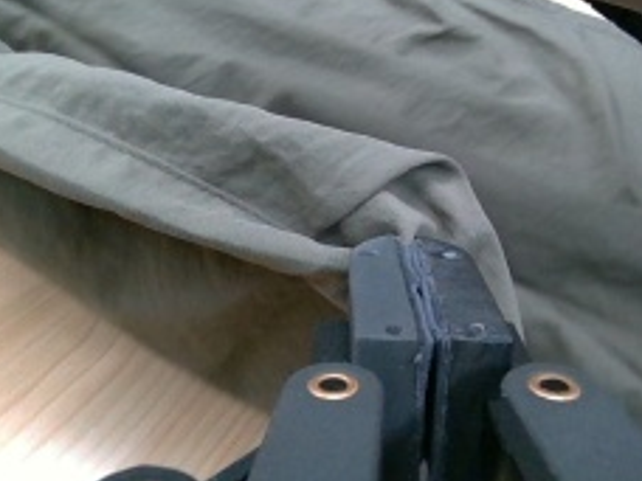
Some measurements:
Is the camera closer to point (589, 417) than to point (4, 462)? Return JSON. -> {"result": true}
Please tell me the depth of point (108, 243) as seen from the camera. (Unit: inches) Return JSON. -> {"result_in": 9.5}
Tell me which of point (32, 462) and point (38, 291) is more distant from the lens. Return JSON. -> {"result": "point (38, 291)"}
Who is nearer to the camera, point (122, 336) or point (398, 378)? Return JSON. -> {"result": "point (398, 378)"}
